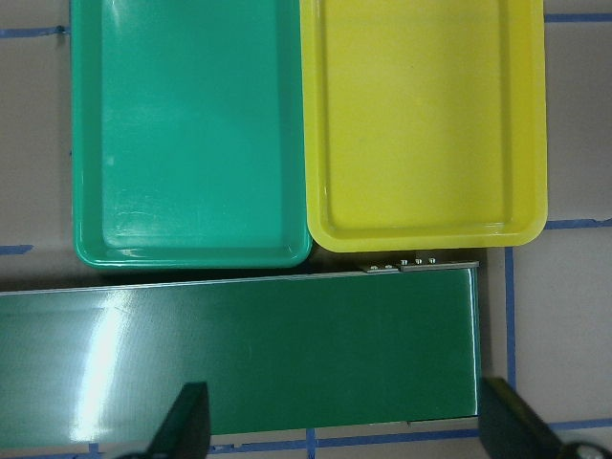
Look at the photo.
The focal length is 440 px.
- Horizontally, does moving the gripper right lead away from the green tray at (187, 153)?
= Yes
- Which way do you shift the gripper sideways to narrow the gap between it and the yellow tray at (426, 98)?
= right
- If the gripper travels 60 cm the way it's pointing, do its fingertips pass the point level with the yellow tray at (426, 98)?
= Yes
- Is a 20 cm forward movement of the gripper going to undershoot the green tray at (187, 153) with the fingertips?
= Yes
